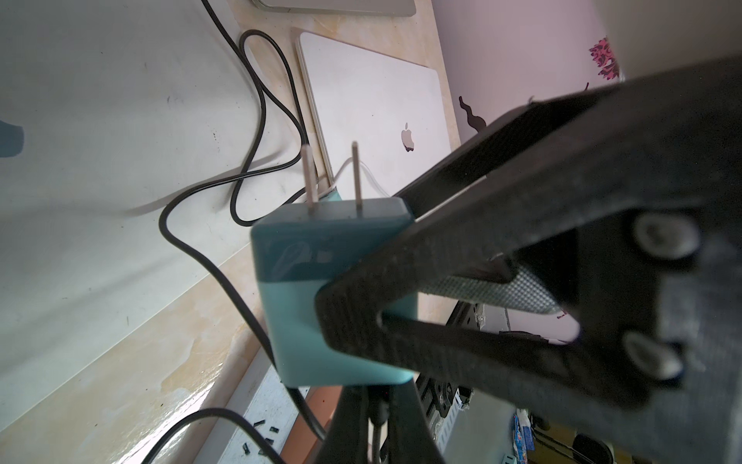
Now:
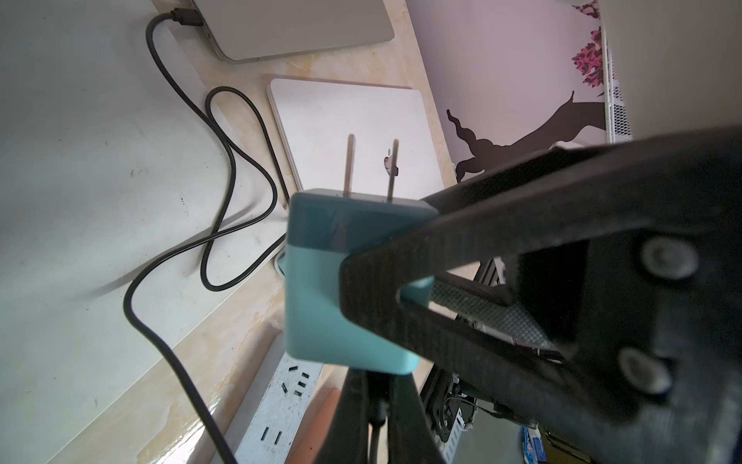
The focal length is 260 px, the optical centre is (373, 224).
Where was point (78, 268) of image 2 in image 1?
[115, 184]
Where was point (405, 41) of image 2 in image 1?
[425, 21]
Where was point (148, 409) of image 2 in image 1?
[173, 339]
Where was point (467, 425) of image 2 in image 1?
[464, 405]
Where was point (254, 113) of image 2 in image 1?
[282, 64]
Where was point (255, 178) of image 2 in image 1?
[282, 127]
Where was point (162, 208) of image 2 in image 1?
[195, 140]
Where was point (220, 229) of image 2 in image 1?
[249, 170]
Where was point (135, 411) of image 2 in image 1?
[161, 339]
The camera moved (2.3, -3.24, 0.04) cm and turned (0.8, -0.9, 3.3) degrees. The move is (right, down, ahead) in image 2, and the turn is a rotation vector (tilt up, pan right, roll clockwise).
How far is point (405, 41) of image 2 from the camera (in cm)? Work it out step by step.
Same point in image 1: (425, 21)
Lens distortion: small, but non-square pixels can throw off triangulation
Depth by eye ~ 46.9 cm
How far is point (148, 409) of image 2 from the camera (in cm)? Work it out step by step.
Same point in image 1: (173, 339)
Lens distortion: small, but non-square pixels can throw off triangulation
Depth by eye ~ 16.4 cm
